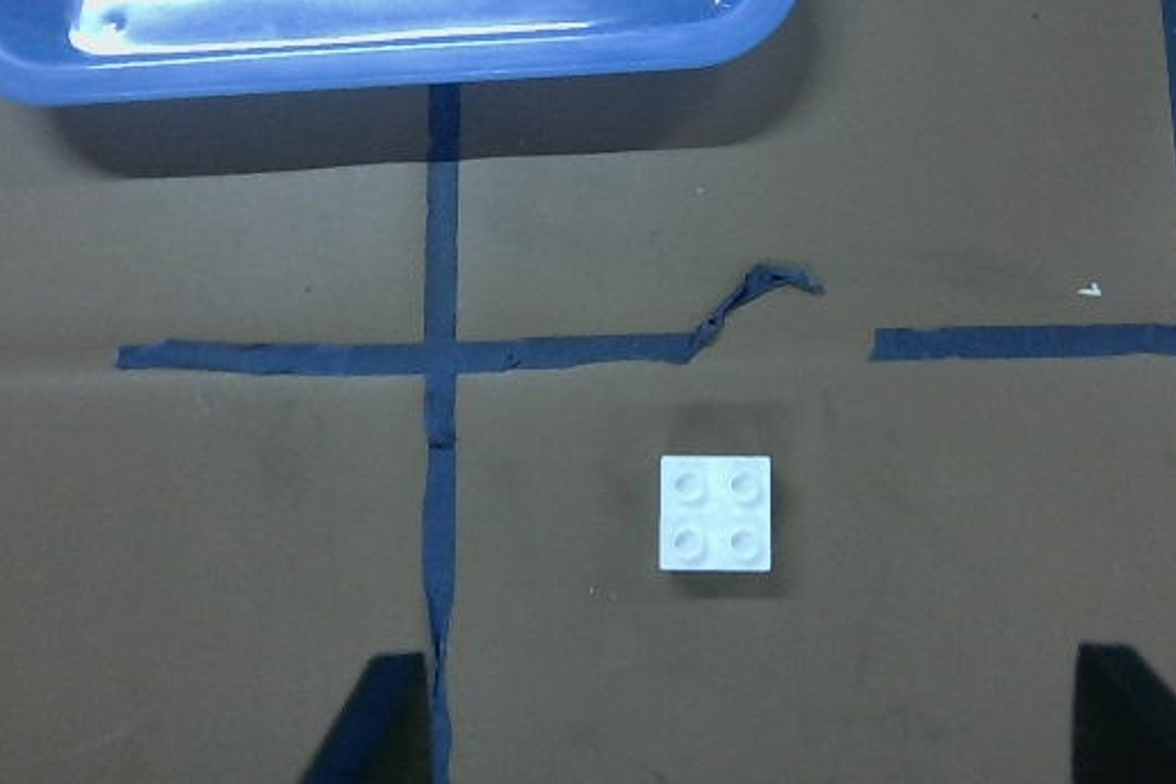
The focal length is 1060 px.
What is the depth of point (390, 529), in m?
0.321
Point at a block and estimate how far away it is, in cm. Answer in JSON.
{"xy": [712, 495], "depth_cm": 30.2}
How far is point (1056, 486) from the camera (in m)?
0.319
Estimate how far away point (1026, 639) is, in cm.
31.2
